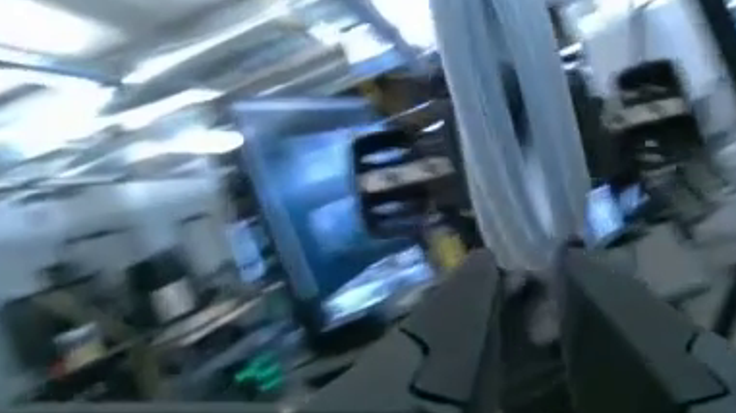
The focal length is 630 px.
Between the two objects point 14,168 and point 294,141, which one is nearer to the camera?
point 294,141

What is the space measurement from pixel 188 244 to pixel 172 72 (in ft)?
4.628

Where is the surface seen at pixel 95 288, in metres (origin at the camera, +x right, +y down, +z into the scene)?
(-1.950, 0.585, 4.948)

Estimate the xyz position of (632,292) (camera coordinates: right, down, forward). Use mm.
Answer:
(37, 12, 84)

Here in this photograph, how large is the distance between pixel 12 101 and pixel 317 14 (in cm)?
234.0

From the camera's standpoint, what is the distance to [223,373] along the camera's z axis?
4988 mm

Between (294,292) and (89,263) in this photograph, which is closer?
(294,292)

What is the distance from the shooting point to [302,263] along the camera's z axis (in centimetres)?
121.6

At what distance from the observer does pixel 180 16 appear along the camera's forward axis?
16.747 feet

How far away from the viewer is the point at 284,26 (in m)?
5.113

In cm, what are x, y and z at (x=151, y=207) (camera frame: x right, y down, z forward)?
(-175.5, -0.5, 550.7)

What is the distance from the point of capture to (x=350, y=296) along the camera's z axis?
1.282 m

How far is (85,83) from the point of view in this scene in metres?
5.159

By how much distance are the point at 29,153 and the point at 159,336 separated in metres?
1.703

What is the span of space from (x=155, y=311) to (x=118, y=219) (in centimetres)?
89.2

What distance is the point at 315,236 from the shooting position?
125.1cm

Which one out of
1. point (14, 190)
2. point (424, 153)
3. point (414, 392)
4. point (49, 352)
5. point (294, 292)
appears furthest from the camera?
point (14, 190)

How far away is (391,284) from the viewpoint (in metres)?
1.331

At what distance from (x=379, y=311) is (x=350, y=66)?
13.245ft

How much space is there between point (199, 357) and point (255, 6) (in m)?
2.721

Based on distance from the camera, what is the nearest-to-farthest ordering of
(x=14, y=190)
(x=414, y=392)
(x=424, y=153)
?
1. (x=414, y=392)
2. (x=424, y=153)
3. (x=14, y=190)

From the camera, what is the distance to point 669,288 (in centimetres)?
107.2

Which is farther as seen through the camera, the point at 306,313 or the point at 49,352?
the point at 49,352
